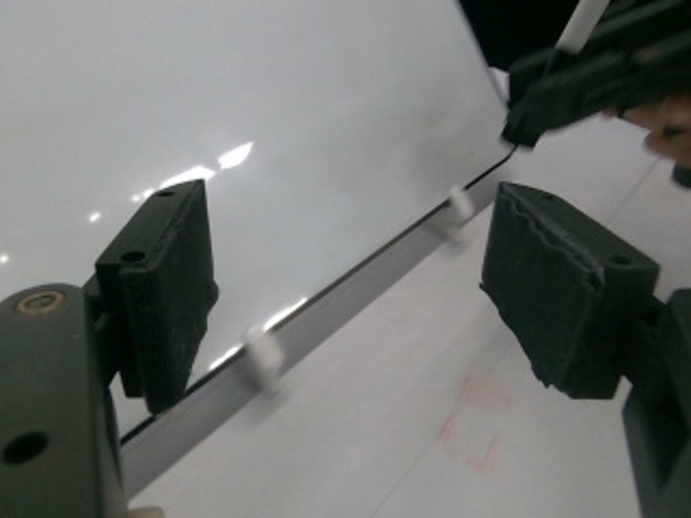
The surface at (577, 285) sits 82 millimeters from the camera.
As the crow flies, the surface at (577, 285) to the surface at (333, 83) is 218 millimeters.
How much farther the surface at (515, 404) is than the surface at (223, 486) from the camera: 51 millimeters.
The surface at (333, 83) appears at a camera distance of 268 millimeters.
